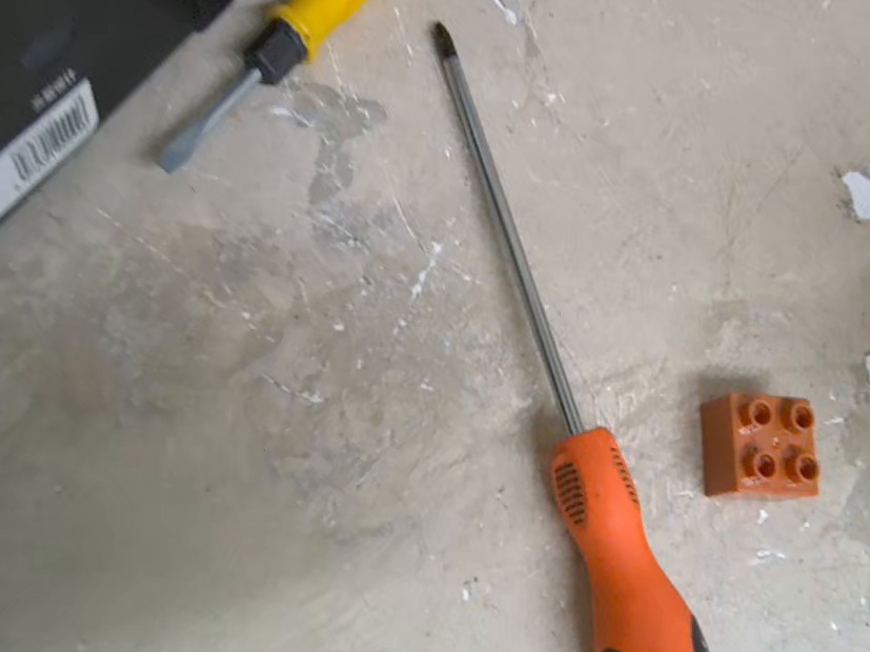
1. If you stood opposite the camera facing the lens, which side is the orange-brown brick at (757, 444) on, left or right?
left
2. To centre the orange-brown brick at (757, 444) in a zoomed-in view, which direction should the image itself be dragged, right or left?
left
